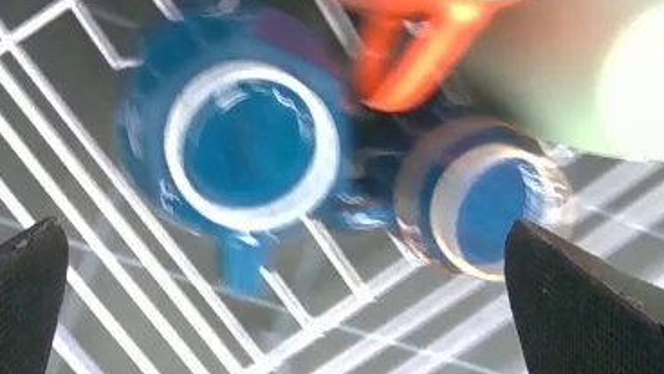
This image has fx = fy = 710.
For someone behind the camera facing the same way, is the cup on their right-hand side?
Options: yes | no
-> yes
With a horizontal ruler's zero at the left edge of the photo, which has the larger reading, the blue mug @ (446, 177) or the cup?
Options: the cup | the blue mug
-> the cup
If the gripper moved right, as seen from its wrist camera, would that carry it toward the blue mug?
Options: no | yes
-> yes
Trimming the image from the bottom edge upward, which of the blue mug or the cup stays visible longer?
Options: the cup | the blue mug
-> the cup
If the photo is rotated 90 degrees clockwise, which ends up farther left: the blue mug or the cup?
Options: the cup | the blue mug
-> the blue mug
